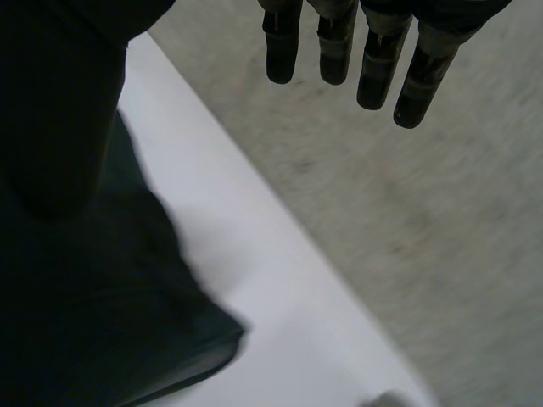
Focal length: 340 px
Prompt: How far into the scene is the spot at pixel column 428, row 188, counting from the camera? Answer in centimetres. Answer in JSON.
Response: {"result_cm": 51.2}

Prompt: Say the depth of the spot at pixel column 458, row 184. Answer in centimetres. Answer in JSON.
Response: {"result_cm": 49.8}

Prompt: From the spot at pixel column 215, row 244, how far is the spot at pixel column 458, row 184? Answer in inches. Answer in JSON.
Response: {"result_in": 15.2}

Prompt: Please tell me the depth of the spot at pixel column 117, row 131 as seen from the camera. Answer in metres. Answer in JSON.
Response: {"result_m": 0.310}

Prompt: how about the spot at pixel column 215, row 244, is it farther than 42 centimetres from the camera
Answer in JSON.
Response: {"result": false}

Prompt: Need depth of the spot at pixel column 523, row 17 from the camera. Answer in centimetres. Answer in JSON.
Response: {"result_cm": 45.0}

